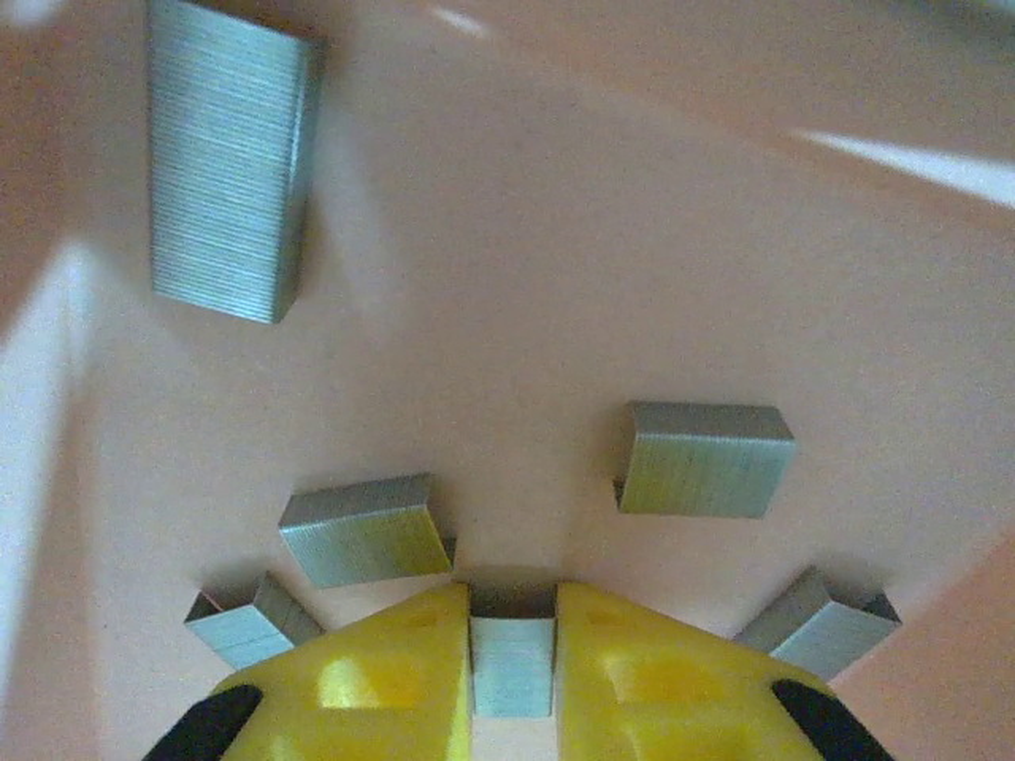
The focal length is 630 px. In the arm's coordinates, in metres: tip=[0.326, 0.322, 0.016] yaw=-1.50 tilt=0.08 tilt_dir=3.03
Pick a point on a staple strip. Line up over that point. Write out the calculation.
Staple strip: pixel (511, 663)
Where the gripper would land: (510, 617)
Gap right in the picture ~ 0.000 m
Gap up in the picture ~ -0.003 m
Picture right, in the arm's axes = (cos(yaw), sin(yaw)) = (cos(-1.50), sin(-1.50)) = (0.071, -0.997)
Picture up, in the arm's axes = (-sin(yaw), cos(yaw)) = (0.997, 0.071)
Move = gap right * picture right + gap up * picture up = 0.000 * (0.071, -0.997) + (-0.003) * (0.997, 0.071) = (-0.003, 0.000) m
Target = tip + move = (0.326, 0.322) + (-0.003, 0.000) = (0.323, 0.322) m
Distance to move = sqrt((-0.003)**2 + 0.000**2) = 0.003 m
Lined up already (within 0.02 m)? 0.003 < 0.02, so yes
